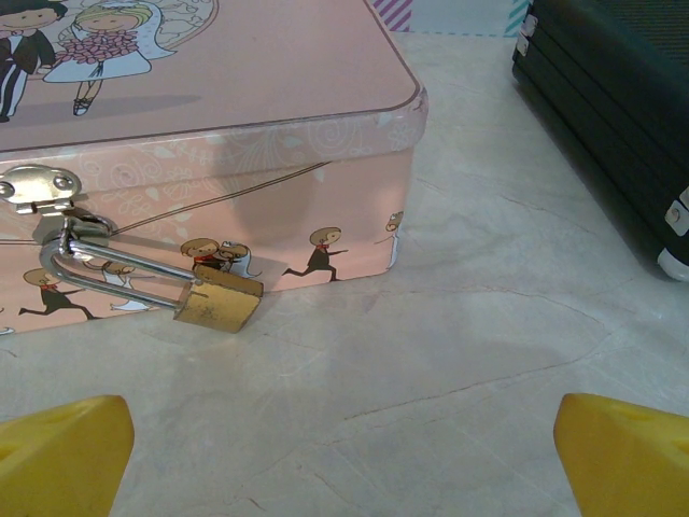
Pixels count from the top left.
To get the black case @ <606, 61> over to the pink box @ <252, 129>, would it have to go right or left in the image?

Left.

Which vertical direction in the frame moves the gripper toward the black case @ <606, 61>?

Up.

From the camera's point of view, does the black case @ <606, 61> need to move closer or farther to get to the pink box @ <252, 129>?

Closer.

